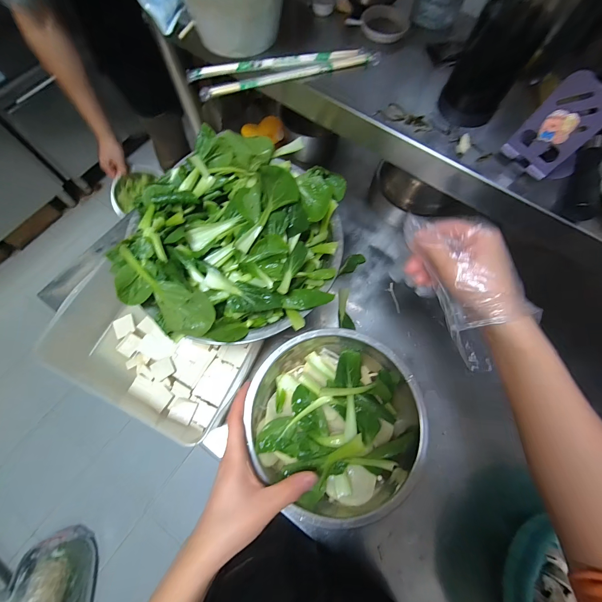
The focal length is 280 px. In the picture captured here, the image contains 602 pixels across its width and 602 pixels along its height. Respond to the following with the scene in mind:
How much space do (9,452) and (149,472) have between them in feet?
1.946

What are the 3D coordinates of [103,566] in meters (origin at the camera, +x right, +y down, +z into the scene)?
(-0.723, 0.971, 1.037)

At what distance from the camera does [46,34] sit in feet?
2.093

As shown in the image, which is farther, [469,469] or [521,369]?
[469,469]

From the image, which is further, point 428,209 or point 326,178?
point 428,209

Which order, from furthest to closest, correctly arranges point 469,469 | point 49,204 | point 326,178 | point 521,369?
point 49,204 > point 469,469 > point 326,178 > point 521,369

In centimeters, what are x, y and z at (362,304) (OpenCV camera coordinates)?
(12.7, 0.8, 58.9)

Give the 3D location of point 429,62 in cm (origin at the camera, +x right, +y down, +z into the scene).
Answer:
(18.6, -34.6, 41.1)

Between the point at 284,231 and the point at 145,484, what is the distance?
4.191 ft

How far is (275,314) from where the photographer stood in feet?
1.279

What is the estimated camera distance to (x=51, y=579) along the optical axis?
0.915 m

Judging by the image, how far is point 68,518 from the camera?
1107 millimetres

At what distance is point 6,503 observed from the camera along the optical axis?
1.113 m

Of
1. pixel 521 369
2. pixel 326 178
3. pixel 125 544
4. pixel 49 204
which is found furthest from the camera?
pixel 49 204

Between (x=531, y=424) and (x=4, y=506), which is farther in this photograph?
(x=4, y=506)

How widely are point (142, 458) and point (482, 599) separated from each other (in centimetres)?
121.5

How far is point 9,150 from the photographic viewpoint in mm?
1206

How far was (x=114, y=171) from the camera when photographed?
887mm

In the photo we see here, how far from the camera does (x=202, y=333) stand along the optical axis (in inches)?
13.05

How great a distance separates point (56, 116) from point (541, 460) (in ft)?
6.062

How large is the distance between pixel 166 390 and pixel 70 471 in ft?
3.742

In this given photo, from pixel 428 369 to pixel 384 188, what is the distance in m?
0.387

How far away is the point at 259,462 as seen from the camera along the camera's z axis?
0.299m
